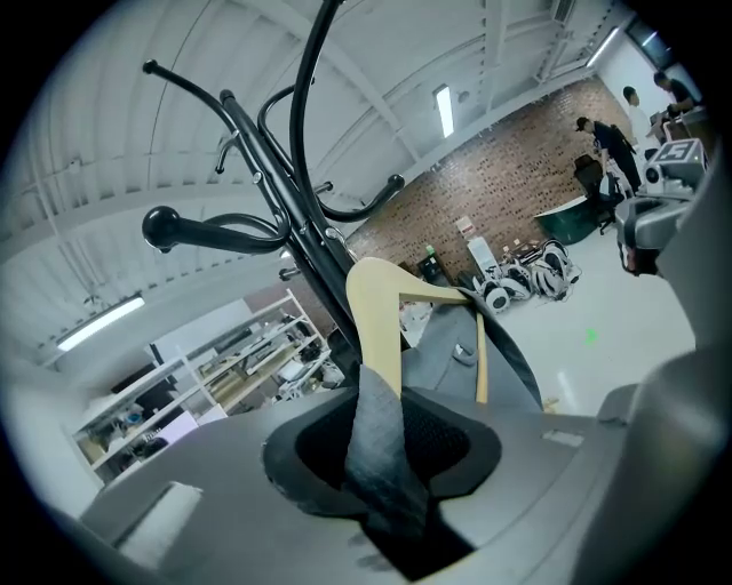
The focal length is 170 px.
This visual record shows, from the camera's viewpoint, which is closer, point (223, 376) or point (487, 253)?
point (223, 376)

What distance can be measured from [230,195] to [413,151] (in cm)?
268.4

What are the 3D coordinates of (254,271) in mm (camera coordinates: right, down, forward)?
(-2233, -448, 2992)

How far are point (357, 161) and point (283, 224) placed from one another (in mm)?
2785

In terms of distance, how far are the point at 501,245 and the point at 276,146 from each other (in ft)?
11.735

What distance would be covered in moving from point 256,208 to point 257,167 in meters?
2.315

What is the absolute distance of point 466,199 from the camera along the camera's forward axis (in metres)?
2.608

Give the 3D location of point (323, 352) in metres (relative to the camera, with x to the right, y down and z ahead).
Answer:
(-0.724, 0.920, 2.592)

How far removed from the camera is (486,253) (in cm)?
252.7

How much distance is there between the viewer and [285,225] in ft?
0.451

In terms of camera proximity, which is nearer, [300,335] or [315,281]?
[315,281]

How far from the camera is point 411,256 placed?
3.464m

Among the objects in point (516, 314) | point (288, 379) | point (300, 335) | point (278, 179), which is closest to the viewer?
point (278, 179)

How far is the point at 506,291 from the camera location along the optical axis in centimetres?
170.8

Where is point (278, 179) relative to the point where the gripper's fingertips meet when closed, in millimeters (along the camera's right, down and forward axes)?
(-96, -165, 29)

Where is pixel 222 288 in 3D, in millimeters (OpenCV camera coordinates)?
(-2516, -99, 2442)

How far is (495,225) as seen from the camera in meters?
2.543

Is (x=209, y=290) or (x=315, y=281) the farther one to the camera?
(x=209, y=290)

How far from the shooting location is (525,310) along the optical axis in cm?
155.4

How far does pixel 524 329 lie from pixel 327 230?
204.8 centimetres

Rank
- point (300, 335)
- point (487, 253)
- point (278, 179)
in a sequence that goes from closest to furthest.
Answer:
point (278, 179) < point (487, 253) < point (300, 335)

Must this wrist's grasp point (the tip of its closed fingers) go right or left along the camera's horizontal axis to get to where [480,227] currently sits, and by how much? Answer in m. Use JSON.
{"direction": "right", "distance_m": 2.000}

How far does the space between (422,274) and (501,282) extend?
5.757 feet

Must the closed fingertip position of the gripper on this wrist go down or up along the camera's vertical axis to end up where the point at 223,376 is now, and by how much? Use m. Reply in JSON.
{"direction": "down", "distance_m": 0.968}

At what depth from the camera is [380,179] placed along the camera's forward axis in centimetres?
309.3

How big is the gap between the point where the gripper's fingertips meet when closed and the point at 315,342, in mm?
3078

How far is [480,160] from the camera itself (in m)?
2.229
